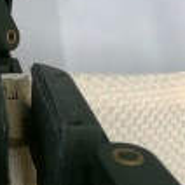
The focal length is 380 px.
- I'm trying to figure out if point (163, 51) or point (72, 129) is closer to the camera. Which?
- Point (72, 129).
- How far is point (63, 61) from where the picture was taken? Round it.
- Roughly 0.18m.
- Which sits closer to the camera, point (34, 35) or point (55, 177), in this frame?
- Point (55, 177).
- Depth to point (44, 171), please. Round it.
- Roughly 0.08m.
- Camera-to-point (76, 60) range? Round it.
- Roughly 0.18m.
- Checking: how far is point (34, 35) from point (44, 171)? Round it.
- Roughly 0.11m.
